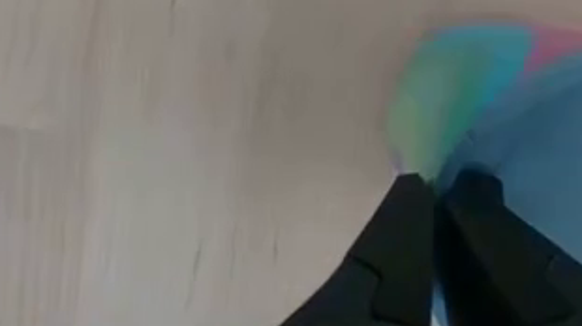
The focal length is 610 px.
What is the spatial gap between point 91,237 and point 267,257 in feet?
0.18

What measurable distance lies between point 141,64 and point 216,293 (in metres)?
0.07

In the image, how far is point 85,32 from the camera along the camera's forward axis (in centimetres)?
18.4

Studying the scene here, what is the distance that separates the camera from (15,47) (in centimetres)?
18.8

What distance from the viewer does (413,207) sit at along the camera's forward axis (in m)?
0.09

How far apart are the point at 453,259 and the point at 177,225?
0.12 meters

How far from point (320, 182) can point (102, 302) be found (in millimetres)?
79

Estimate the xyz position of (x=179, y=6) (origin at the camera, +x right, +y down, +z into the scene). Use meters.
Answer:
(-0.032, -0.046, 0.177)

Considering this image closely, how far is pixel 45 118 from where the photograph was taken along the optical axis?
0.629 feet

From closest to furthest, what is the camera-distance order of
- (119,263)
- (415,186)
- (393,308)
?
(393,308) < (415,186) < (119,263)

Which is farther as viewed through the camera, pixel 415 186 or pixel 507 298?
pixel 415 186

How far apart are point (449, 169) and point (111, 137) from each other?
0.12m

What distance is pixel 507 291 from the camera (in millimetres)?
65

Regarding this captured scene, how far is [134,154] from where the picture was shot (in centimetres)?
19.0

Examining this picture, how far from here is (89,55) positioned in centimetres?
18.5

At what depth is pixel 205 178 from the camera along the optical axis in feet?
0.62

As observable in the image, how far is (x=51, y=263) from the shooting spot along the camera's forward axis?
0.664 ft

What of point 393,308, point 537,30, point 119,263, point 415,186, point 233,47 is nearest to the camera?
point 393,308

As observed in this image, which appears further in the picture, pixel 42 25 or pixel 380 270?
pixel 42 25

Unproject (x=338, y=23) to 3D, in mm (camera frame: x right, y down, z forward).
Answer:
(14, -40, 171)

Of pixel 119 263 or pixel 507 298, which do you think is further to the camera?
pixel 119 263

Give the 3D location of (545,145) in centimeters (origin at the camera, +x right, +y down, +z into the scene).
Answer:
(5.1, -0.3, 11.5)

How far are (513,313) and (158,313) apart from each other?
0.15 metres
